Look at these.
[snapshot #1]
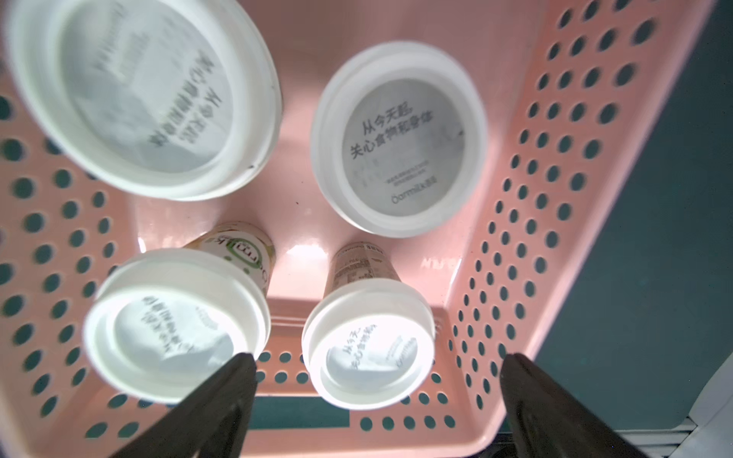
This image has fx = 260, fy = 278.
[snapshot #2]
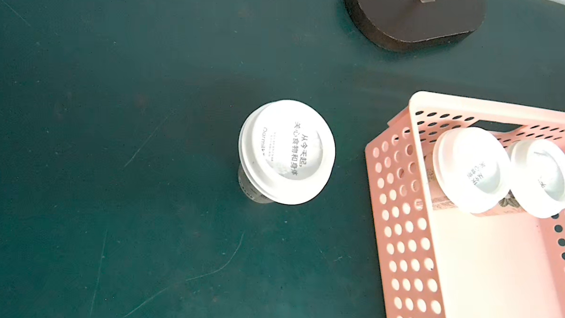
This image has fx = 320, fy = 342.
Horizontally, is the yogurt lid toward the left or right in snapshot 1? left
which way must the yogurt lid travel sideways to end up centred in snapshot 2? left
